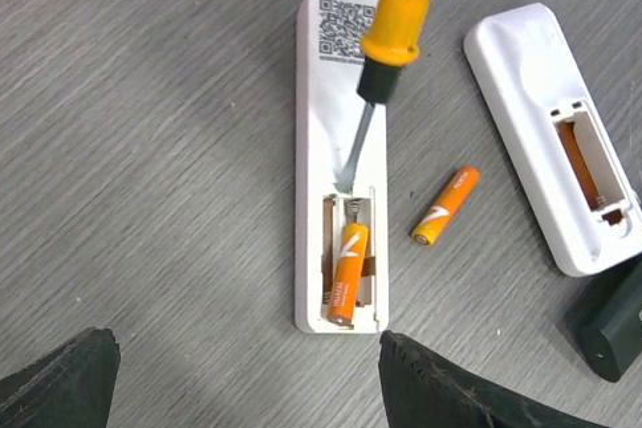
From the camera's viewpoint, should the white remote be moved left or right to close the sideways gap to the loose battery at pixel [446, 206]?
Right.
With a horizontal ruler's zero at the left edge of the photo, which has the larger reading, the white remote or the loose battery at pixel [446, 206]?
The loose battery.
